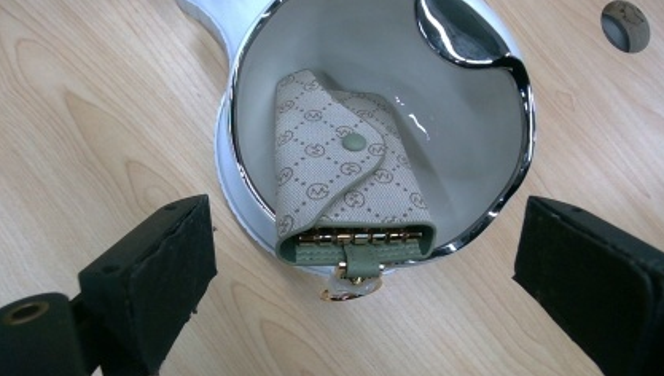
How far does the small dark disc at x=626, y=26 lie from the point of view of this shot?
0.298 meters
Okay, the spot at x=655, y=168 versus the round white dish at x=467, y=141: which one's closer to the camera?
the round white dish at x=467, y=141
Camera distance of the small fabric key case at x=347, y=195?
0.135 meters
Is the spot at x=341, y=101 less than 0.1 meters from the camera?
no
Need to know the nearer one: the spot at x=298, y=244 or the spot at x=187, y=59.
the spot at x=298, y=244
